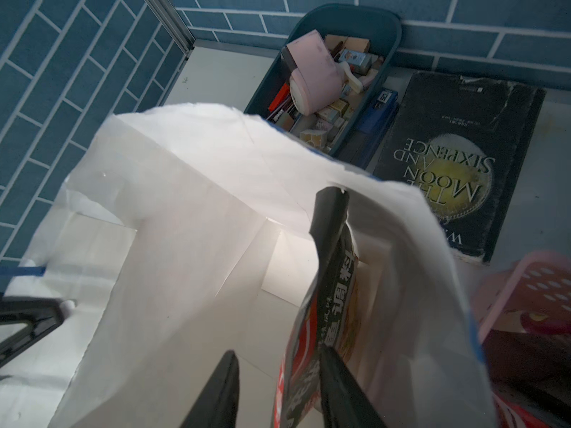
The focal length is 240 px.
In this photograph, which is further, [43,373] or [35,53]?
[35,53]

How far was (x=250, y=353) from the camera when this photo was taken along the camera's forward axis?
12.92 inches

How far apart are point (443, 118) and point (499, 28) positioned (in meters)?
0.115

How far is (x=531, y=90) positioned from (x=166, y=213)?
1.421 feet

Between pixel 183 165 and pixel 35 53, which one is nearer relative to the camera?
pixel 183 165

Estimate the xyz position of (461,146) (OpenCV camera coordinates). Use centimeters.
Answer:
(22.1, -7.9, 31.7)

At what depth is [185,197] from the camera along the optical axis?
0.172 m

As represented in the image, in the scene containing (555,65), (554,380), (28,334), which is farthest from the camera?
(555,65)

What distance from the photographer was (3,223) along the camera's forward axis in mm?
429

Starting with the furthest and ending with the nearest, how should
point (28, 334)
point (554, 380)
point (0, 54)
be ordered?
point (0, 54) → point (554, 380) → point (28, 334)

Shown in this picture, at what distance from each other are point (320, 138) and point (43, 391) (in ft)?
1.143

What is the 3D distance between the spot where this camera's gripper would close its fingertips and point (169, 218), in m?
0.123

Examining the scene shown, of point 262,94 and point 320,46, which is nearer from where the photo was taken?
point 320,46

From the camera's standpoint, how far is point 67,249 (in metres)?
0.130

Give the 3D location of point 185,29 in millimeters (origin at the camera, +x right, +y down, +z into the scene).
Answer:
(-246, -419, 587)

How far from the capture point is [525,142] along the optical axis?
298 mm

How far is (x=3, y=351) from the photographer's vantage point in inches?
4.53

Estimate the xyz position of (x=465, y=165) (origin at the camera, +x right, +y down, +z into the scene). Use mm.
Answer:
(220, -55, 309)

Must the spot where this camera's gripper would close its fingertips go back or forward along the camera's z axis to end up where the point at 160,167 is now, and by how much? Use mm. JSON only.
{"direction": "forward", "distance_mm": 50}

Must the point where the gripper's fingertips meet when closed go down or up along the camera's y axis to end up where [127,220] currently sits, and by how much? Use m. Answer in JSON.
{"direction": "up", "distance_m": 0.049}

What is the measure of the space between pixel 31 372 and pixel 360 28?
502 millimetres

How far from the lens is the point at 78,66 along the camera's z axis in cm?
45.2

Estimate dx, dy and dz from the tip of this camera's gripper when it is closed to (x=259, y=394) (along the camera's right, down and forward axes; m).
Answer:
(-0.030, 0.170, 0.217)

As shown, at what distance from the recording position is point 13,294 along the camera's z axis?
4.59 inches

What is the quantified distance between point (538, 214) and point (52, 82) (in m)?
0.768

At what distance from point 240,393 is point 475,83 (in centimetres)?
49.7

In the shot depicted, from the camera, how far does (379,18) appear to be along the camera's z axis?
359 mm
